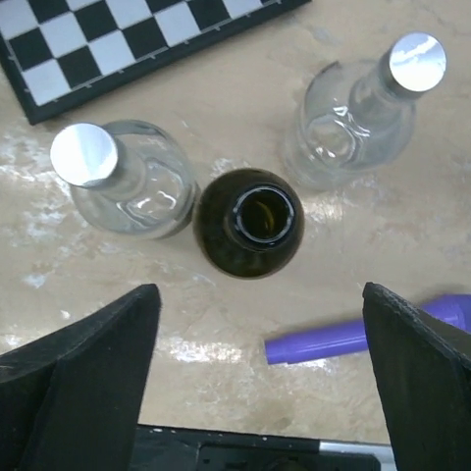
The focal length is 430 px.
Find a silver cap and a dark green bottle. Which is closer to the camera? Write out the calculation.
Silver cap: at (85, 147), depth ≈ 21.3 cm
Dark green bottle: at (247, 211), depth ≈ 17.6 cm
Depths: 17.6 < 21.3
Closer to the camera: dark green bottle
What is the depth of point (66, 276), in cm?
44.6
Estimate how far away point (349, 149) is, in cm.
31.8
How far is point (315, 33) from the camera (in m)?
0.47
